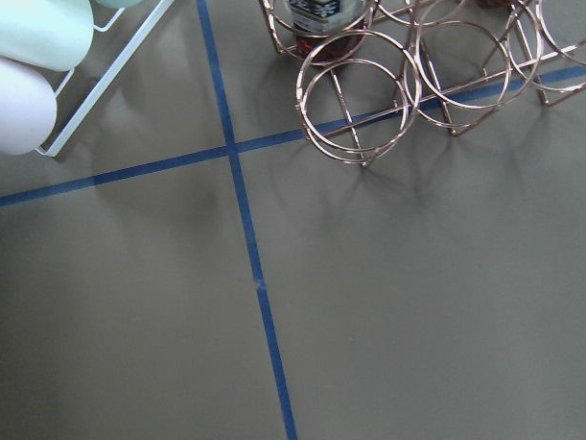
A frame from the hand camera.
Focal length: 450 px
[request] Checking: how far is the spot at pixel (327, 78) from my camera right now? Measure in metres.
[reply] Maybe 0.43 m.
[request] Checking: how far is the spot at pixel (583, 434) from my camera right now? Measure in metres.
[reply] Maybe 0.41 m.
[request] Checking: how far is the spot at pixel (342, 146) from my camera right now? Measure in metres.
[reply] Maybe 0.43 m.
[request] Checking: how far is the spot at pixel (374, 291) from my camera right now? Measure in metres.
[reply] Maybe 0.43 m.
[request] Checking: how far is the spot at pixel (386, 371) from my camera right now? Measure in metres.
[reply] Maybe 0.43 m.
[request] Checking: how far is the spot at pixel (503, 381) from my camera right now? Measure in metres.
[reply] Maybe 0.42 m.
